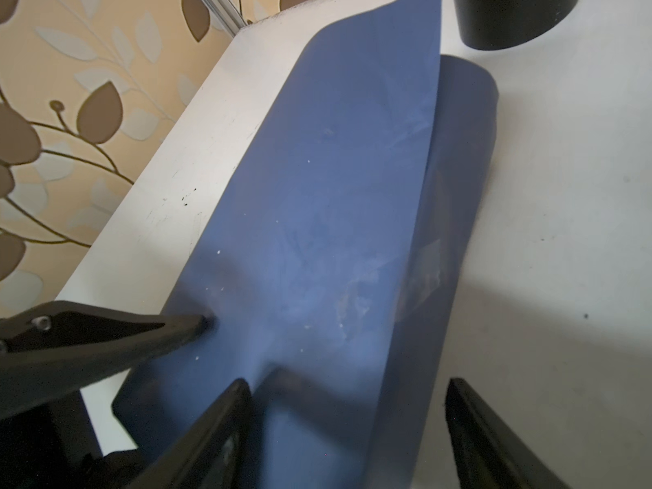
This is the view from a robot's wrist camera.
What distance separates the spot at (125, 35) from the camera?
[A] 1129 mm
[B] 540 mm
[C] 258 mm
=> B
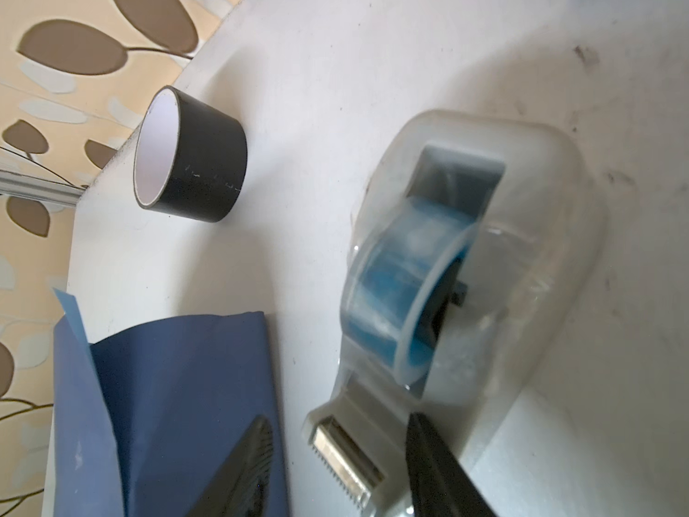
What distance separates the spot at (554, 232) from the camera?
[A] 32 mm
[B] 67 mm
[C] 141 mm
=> B
